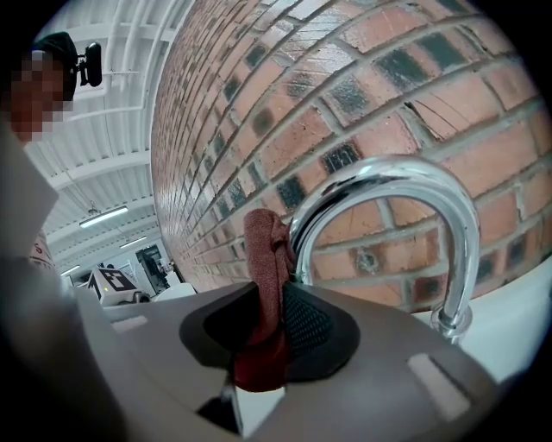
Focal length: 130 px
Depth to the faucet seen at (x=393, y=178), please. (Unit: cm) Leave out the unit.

4.7

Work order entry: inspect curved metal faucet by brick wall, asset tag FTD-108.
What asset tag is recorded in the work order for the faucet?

Asset tag FTD-108.

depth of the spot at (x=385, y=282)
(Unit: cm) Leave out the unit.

13.3

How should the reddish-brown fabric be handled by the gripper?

Grip it firmly but gently between the jaws, and keep it from snagging on nearby objects.

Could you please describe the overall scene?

A gripper in the foreground holds a dark red cloth beside a curved, chrome-coloured faucet. A wall of reddish bricks with some darker ones rises behind them. On the left, part of a person with a blurred face is visible beneath a white ceiling with lights.

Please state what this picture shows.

The picture shows a wrist-level view of a gripper with a reddish-brown cloth between its jaws, near a shiny curved faucet and a brick wall.

